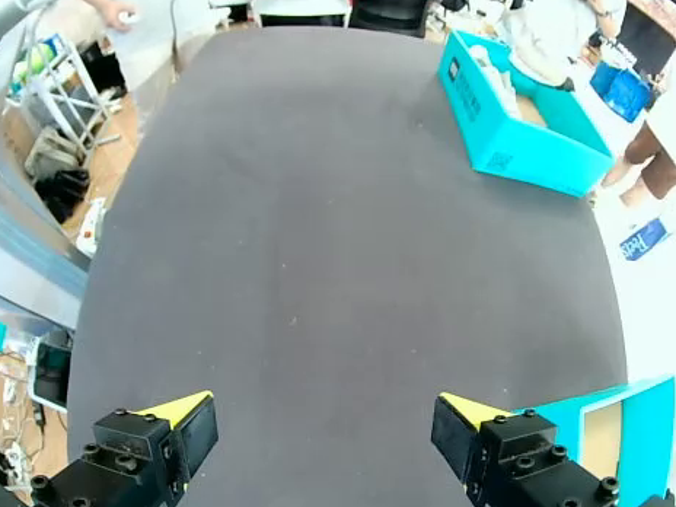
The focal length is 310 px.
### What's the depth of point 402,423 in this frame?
0.325 m

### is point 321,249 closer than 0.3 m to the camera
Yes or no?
no

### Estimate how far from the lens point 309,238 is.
0.424 m

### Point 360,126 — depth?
0.537 m

